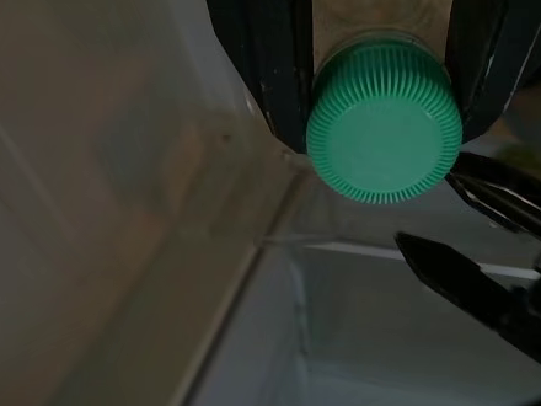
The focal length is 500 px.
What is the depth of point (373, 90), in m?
0.084
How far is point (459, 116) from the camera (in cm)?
9.1
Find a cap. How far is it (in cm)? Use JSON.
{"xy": [384, 134], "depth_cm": 9.0}
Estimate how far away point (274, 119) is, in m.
0.090
